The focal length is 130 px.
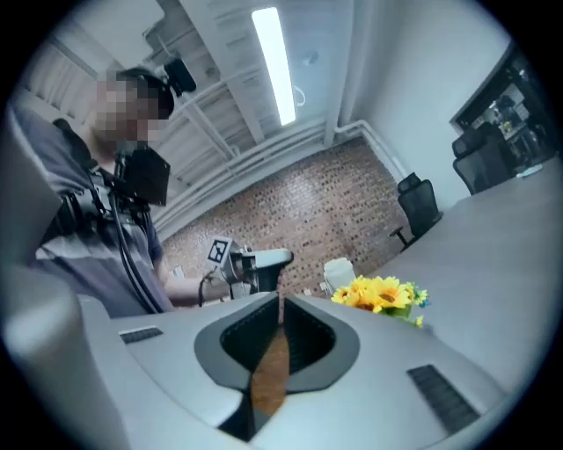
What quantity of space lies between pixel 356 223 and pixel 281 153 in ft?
5.422

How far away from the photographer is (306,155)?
218.2cm

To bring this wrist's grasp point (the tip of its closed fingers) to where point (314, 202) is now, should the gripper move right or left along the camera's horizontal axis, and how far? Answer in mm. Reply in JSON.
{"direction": "right", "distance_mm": 520}

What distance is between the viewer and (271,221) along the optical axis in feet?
6.813

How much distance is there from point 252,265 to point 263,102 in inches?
84.52

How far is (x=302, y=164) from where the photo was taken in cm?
217.5

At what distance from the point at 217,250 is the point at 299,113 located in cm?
251.5

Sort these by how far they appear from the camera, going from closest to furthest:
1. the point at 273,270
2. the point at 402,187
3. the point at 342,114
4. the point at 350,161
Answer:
the point at 273,270 < the point at 402,187 < the point at 342,114 < the point at 350,161

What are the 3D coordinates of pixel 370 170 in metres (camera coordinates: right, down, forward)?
(1.567, -0.937, 1.980)

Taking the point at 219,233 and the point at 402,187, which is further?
the point at 219,233

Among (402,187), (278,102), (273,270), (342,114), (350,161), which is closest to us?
(273,270)

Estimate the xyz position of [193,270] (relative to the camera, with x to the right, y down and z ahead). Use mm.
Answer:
(-1642, 884, 2122)

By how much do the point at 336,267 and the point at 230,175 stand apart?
2065 millimetres

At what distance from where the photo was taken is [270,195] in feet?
7.079

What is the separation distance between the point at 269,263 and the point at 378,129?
8.876 feet

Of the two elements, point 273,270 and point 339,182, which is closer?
point 273,270

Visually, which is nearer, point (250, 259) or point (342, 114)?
point (250, 259)

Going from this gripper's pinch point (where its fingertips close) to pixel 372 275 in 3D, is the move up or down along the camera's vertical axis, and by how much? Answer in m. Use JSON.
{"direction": "down", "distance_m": 0.222}

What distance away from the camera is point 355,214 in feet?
6.243

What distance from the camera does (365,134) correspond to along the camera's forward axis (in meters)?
1.721

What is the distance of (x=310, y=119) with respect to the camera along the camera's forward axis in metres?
2.035

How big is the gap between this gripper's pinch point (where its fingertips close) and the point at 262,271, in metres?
0.159

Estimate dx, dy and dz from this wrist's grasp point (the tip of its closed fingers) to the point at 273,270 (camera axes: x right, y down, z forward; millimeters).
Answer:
(-11, 45, 156)

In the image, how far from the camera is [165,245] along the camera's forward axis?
233.5 centimetres

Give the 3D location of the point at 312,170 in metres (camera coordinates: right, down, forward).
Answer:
(0.524, -0.890, 2.128)

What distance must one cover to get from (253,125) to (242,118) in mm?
303

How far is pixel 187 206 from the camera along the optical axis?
6.958 feet
